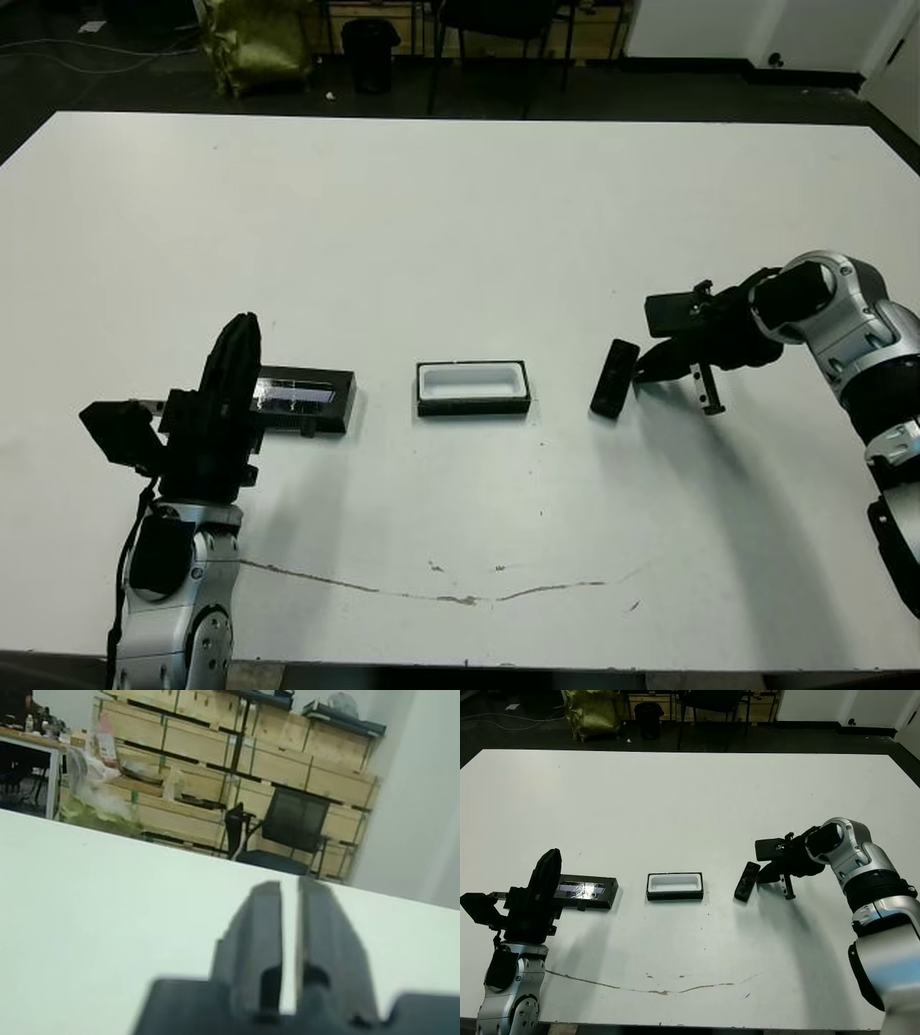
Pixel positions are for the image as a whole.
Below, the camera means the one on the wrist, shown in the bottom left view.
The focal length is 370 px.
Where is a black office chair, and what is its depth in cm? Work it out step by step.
Position in the image: (287, 823)
Endpoints: (224, 821), (322, 836)
Apparent span = sqrt((322 - 224)**2 + (836 - 821)**2) = 99 px
True span ~ 66.5 cm
Depth = focal length * true span / apparent span = 370 * 66.5 / 99 = 248.5 cm
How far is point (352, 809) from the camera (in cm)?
273.5
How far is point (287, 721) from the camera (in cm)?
274.4
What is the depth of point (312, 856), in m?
2.703
